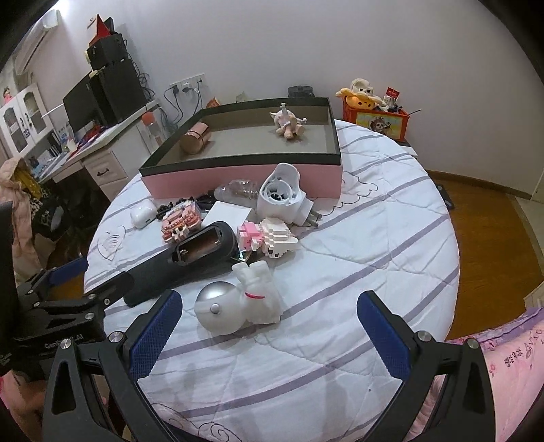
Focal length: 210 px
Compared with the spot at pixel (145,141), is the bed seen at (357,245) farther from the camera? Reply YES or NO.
NO
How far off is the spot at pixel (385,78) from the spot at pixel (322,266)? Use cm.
122.9 centimeters
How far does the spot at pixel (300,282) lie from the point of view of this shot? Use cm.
18.2 centimeters
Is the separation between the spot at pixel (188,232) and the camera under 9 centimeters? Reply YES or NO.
NO
